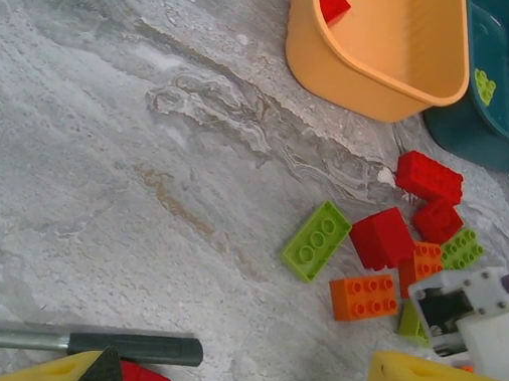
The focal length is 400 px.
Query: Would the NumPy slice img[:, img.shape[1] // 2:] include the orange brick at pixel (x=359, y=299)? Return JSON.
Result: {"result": "yes"}
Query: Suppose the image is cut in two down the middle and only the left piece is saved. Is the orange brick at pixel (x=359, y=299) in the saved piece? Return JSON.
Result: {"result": "no"}
